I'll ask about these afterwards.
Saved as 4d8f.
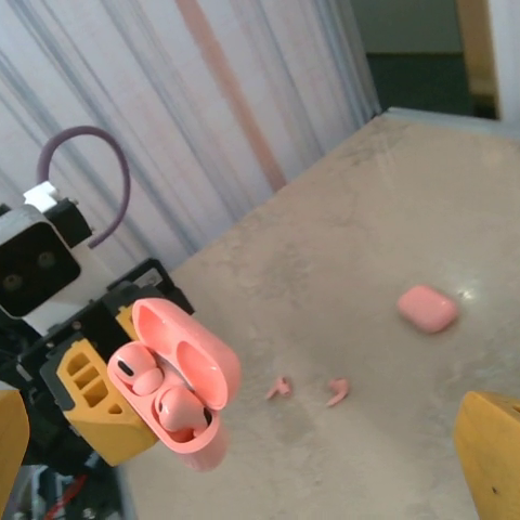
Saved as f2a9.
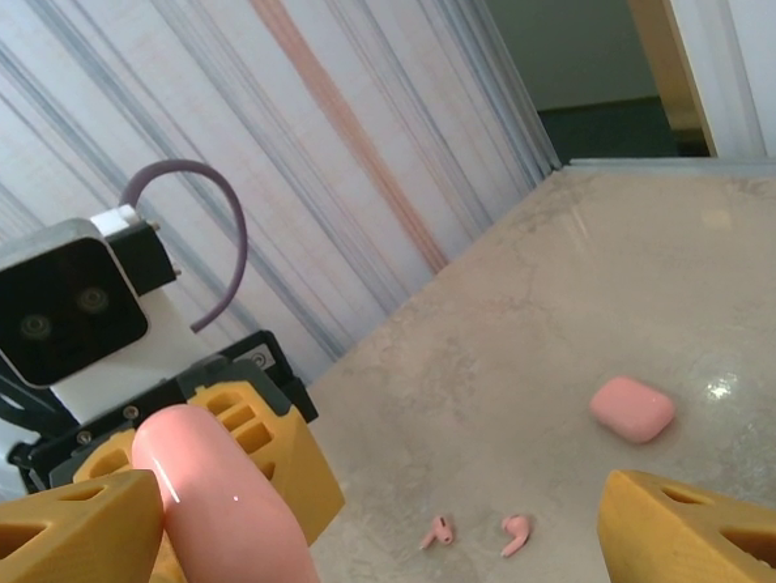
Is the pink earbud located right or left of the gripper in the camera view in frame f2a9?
right
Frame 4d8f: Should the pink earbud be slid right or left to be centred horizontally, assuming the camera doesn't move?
right
